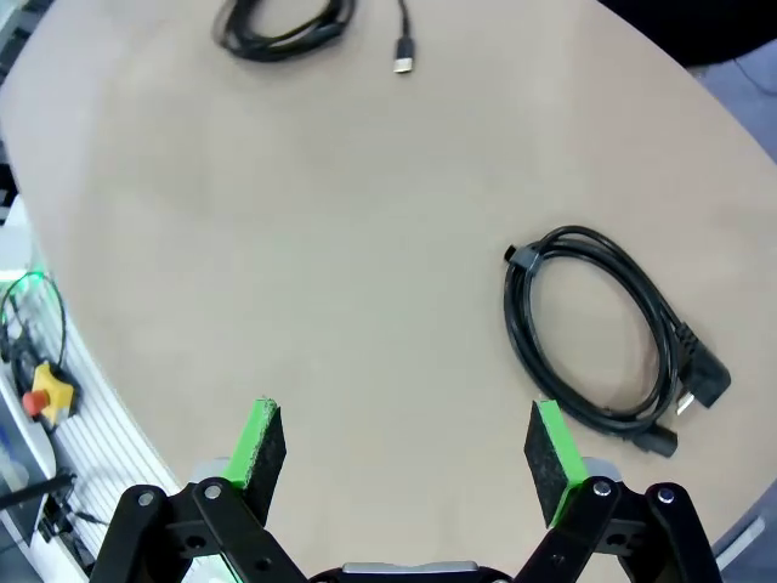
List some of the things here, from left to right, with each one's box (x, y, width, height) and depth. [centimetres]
- coiled black power cable: [0, 271, 67, 125]; 64.0 cm
- red emergency stop button: [22, 390, 28, 27]; 53.7 cm
- coiled black power cable: [214, 0, 143, 63]; 35.1 cm
- black USB cable: [393, 0, 22, 74]; 31.6 cm
- coiled black power cable: [504, 226, 183, 231]; 26.1 cm

